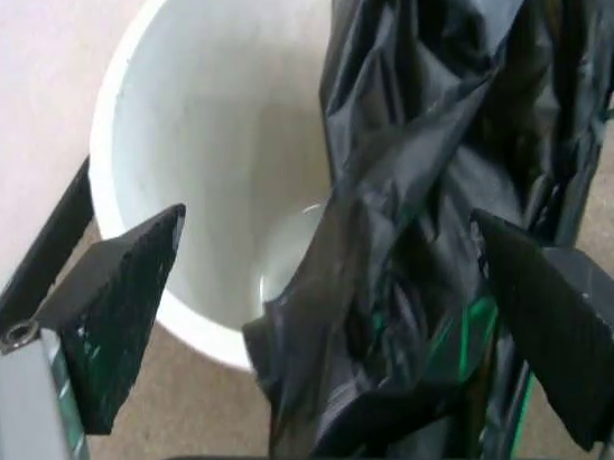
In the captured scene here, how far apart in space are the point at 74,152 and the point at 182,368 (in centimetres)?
27.5

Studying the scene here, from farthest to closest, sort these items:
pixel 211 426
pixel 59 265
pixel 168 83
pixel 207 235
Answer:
pixel 59 265, pixel 211 426, pixel 207 235, pixel 168 83

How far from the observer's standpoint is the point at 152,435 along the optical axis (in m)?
0.413

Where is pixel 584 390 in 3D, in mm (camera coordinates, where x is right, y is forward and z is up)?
(61, 82, -26)

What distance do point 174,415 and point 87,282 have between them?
38.3cm

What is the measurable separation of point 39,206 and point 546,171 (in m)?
0.549

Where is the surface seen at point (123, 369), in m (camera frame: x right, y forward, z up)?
(-0.046, 0.090, -0.026)

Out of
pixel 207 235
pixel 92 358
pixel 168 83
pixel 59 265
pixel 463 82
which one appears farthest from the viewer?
pixel 59 265

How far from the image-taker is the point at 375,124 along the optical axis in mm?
165

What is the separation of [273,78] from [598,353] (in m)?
0.319

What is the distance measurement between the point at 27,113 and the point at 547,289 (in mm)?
530

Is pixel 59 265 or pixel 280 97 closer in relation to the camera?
pixel 280 97

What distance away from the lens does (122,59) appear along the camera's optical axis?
23.1 cm

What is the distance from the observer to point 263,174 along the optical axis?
0.420 m

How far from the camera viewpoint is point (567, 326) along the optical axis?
86mm

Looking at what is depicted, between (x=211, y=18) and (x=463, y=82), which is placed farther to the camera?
(x=211, y=18)

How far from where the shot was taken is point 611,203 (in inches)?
16.52

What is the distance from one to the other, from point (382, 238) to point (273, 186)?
331 mm

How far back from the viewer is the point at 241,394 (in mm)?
416

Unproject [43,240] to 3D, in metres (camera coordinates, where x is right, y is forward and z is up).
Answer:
(-0.354, 0.473, -0.010)

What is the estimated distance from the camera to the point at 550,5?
173mm

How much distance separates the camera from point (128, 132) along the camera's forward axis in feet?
0.758

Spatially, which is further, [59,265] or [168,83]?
[59,265]
